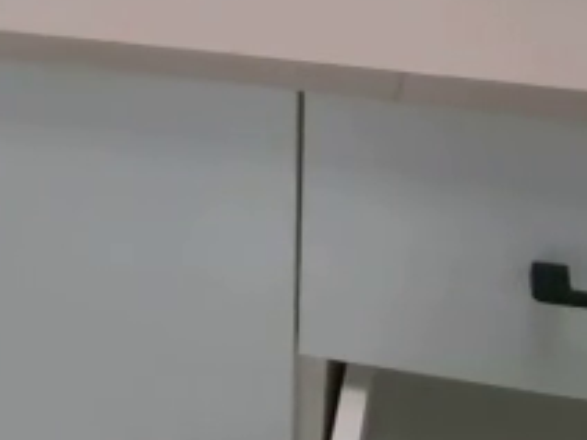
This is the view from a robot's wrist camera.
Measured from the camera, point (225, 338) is 615 millimetres away.
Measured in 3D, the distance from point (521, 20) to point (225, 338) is 283 millimetres.
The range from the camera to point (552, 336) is 562 millimetres.
